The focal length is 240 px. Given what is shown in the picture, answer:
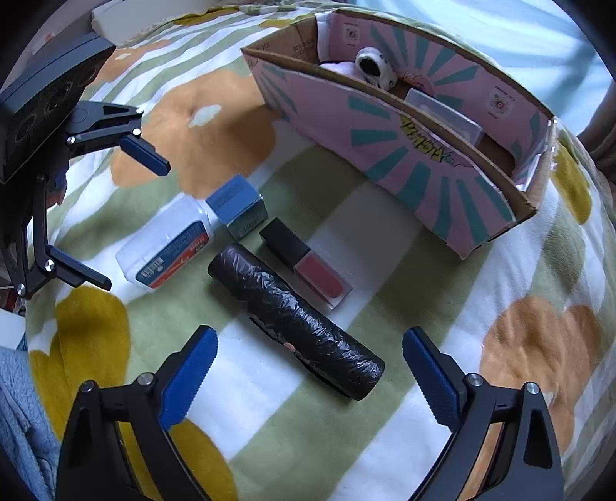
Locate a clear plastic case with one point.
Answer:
(166,247)

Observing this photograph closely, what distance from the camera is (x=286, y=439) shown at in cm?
12.2

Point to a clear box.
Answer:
(443,116)

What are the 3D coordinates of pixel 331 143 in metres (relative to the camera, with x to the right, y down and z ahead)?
(0.020, -0.110, 0.200)

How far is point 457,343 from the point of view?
15.3cm

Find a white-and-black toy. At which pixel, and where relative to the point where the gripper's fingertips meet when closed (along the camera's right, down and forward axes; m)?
(375, 69), offset (0.075, -0.255, 0.064)

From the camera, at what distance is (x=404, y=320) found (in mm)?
160

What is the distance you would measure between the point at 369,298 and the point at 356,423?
9.1 cm

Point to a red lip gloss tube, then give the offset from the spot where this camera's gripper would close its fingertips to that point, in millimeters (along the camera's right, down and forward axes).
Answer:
(308, 262), offset (-2, -36, 33)

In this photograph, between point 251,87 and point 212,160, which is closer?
point 212,160

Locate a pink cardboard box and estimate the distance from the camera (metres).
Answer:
[404,162], 0.148 metres

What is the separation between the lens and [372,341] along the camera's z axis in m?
0.156

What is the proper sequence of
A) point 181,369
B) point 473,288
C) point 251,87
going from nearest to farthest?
1. point 181,369
2. point 473,288
3. point 251,87

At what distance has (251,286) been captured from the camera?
5.89 inches

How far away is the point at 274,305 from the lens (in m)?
0.146

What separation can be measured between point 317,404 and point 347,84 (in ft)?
0.716

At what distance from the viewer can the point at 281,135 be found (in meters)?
0.220

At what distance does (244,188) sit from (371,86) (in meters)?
0.117

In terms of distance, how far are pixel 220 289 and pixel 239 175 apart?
0.291 feet

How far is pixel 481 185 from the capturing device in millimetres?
104

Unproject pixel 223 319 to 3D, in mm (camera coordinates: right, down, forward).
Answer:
(-62, 42, 158)

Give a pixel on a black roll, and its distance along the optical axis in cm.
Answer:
[297, 320], 14.3 cm

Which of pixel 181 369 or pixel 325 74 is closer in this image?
pixel 181 369
